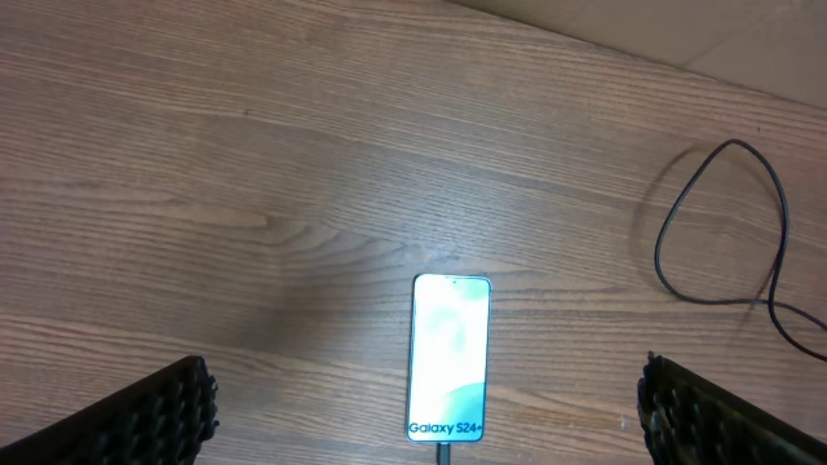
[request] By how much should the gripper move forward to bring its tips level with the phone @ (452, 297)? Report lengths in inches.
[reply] About 10.4 inches along the axis.
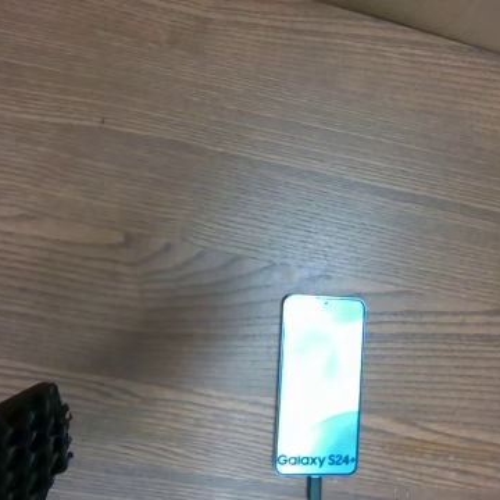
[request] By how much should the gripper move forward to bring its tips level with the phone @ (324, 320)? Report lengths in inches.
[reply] About 10.4 inches along the axis.
